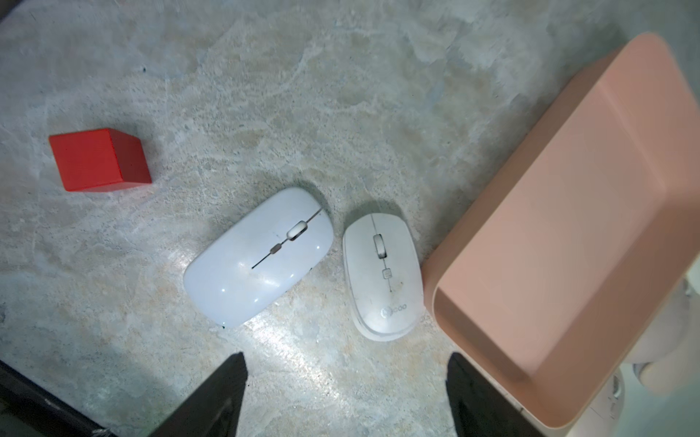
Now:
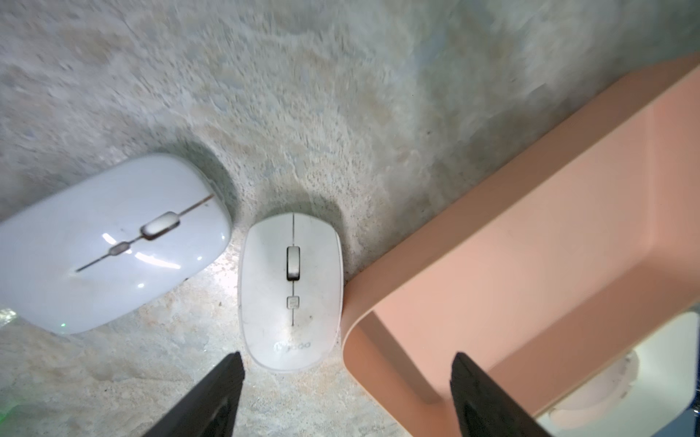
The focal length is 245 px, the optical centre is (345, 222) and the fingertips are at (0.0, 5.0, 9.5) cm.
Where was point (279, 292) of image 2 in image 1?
[375, 268]
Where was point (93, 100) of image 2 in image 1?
[249, 168]
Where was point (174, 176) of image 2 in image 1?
[300, 198]
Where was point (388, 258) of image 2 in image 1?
[446, 240]
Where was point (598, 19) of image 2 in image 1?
[540, 47]
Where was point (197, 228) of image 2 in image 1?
[316, 230]
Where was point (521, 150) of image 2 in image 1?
[520, 140]
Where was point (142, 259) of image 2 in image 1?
[288, 254]
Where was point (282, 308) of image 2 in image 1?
[380, 279]
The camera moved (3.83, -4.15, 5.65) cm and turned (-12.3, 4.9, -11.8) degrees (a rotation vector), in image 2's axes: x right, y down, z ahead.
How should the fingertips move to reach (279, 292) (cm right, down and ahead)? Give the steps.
Same point in image 1: (375, 268)
Lens distortion: small
Without the rotation = (375, 268) rotated by (12.3, -4.9, 11.8) degrees = (349, 218)
Parallax in y = 218 − 292 = -74 px
Pixels from centre = 218 − 222 = -4 px
Depth = (focal length × move down − pixels from centre × move ahead) / parallax = (245 × (-4.15) − (-4) × 5.65) / (-74) = (-1016.75 − (-22.6)) / (-74) = -994.15 / (-74) = 13.4 cm
Right of the camera ≈ -3.6 cm
Down from the camera ≈ 3.6 cm
Offset = (right, down, depth) − fingertips = (-3.6, 3.6, 13.4) − (0.0, 5.0, 9.5) = (-3.6, -1.4, 3.9) cm
If I closed now, would that point be between the fingertips? no
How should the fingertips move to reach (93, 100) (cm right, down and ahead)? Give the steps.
Same point in image 1: (249, 168)
Lens distortion: small
Without the rotation = (249, 168) rotated by (12.3, -4.9, 11.8) degrees = (235, 82)
Parallax in x = 235 − 93 = 142 px
Pixels from centre = 235 − 345 = -110 px
Depth = (focal length × move right − pixels from centre × move ahead) / parallax = (245 × 3.83 − (-110) × 5.65) / 142 = (938.35 − (-621.5)) / 142 = 1559.85 / 142 = 11.0 cm
Right of the camera ≈ -11.3 cm
Down from the camera ≈ -5.2 cm
Offset = (right, down, depth) − fingertips = (-11.3, -5.2, 11.0) − (0.0, 5.0, 9.5) = (-11.3, -10.2, 1.5) cm
If I closed now, would that point be between the fingertips? no
